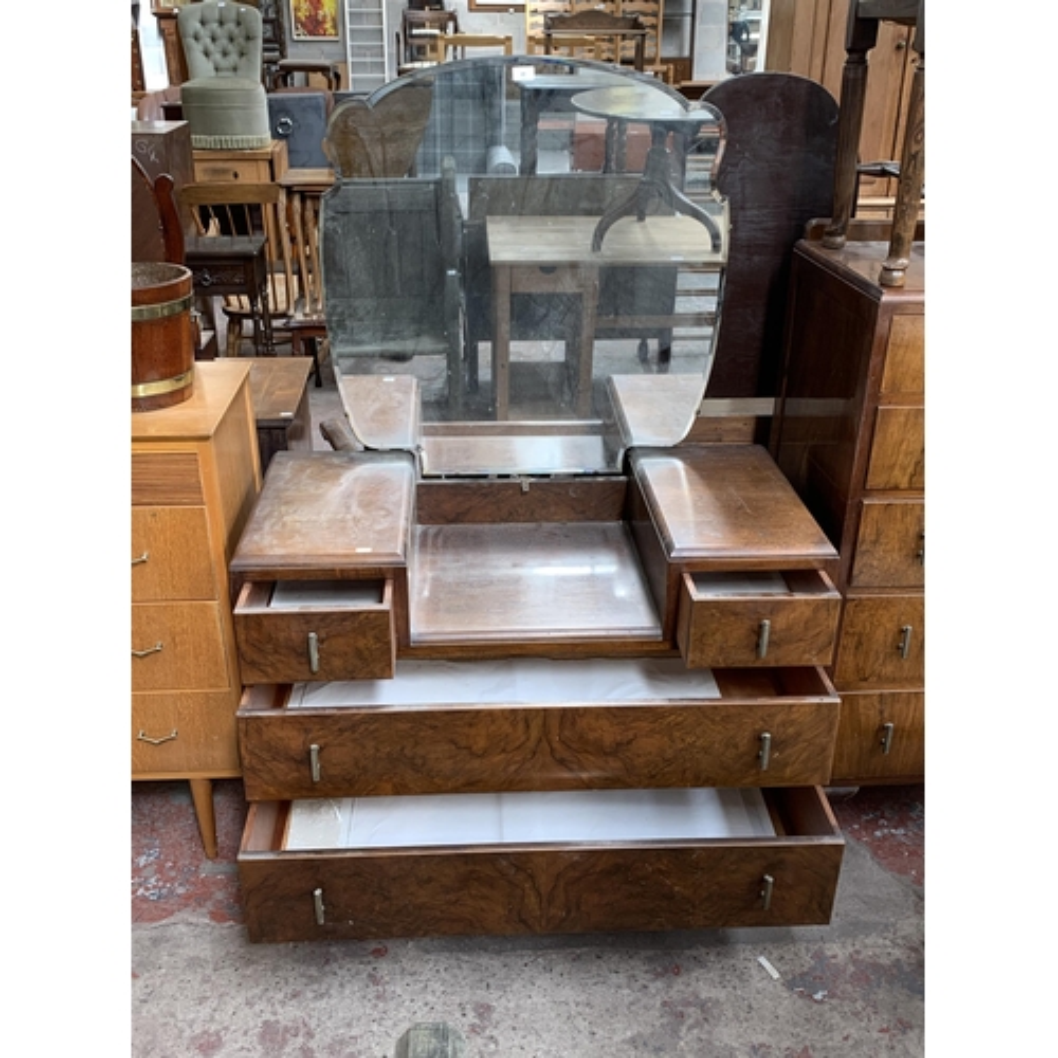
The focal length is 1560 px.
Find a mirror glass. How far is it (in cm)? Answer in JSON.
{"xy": [523, 265], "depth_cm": 327.9}
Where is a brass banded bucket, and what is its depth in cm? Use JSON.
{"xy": [161, 337], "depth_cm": 308.1}
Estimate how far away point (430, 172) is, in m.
3.151
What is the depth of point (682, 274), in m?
3.305
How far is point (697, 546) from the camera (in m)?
3.052
